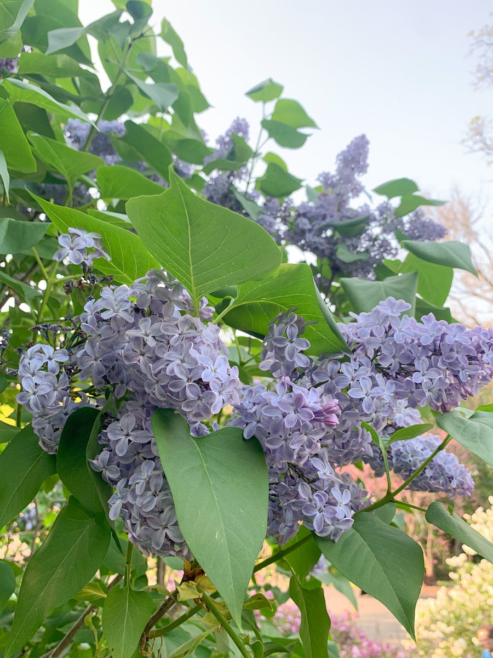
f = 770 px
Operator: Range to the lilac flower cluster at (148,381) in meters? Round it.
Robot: Approximately 0.35 m
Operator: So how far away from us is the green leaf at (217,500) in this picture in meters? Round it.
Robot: Approximately 0.32 m
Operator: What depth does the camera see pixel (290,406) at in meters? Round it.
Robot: Approximately 0.35 m
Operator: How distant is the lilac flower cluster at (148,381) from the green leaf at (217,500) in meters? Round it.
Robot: Approximately 0.06 m
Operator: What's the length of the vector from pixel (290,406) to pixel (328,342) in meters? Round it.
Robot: Approximately 0.06 m
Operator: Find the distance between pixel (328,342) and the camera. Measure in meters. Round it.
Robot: Approximately 0.40 m
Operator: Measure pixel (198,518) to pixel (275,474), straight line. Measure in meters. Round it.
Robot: Approximately 0.08 m
